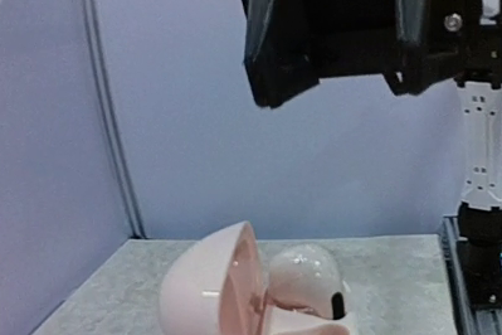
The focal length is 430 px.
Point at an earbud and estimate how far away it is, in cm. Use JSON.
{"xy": [306, 282], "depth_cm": 9.2}
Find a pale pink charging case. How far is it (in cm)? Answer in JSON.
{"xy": [225, 330], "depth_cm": 7.2}
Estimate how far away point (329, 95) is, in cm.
83.1
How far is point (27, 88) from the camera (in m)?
0.69
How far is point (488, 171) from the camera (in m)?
0.55
